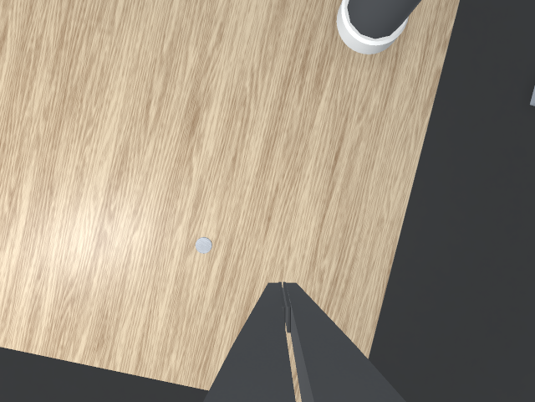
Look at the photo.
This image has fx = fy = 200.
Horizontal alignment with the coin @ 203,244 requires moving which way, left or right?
left
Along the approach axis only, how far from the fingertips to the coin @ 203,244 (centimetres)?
15
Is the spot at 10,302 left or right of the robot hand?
left
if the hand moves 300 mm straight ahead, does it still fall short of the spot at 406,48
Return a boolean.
false
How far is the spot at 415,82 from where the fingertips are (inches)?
13
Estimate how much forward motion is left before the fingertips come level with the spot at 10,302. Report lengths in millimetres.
147
